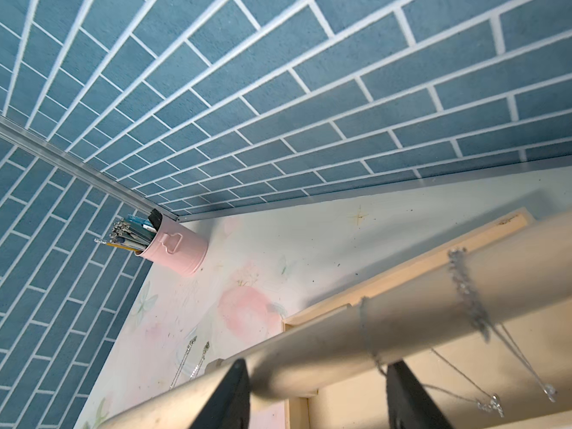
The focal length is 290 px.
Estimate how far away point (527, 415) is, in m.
0.23
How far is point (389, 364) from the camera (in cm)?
8.8
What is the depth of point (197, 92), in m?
0.40
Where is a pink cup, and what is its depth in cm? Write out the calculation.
Location: (178, 249)
Edges: (154, 237), (202, 261)
Apparent size = √((202 − 154)² + (261 − 237)²) = 54 px
True size ≈ 11.2 cm
Distance = focal length × true size ÷ apparent size = 290 × 11.2 ÷ 54 = 60.1 cm
